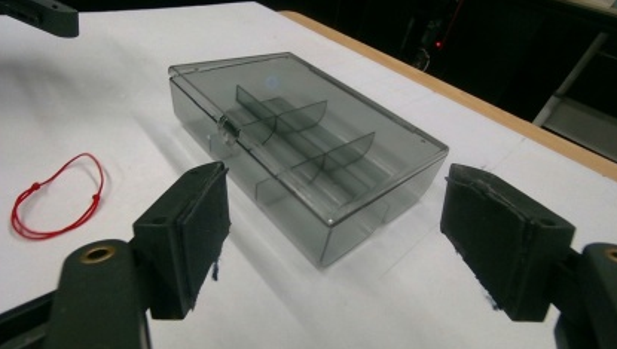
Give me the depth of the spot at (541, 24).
51.0 inches.
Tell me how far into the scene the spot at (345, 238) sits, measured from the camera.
7.2 inches.
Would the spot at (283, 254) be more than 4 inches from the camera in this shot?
Yes.
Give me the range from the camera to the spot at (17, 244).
6.9 inches.
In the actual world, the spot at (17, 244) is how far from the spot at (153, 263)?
6.7 inches.
